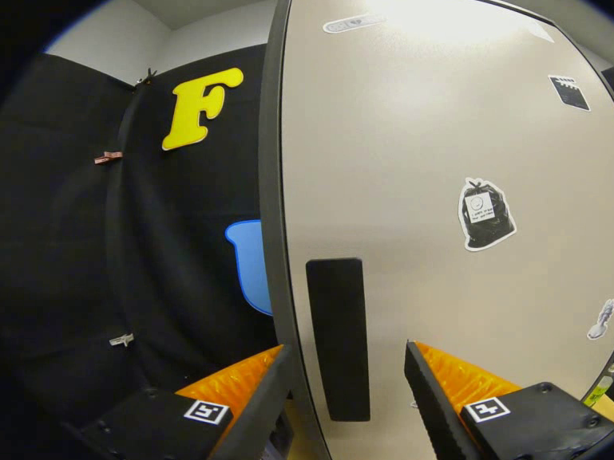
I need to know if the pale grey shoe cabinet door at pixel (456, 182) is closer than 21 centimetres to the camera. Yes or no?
yes

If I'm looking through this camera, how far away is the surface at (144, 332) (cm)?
71.7

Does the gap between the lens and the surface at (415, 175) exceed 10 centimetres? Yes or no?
yes

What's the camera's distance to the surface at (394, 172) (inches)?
6.3

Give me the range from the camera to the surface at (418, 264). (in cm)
15.6

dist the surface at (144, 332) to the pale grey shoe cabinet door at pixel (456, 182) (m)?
0.986

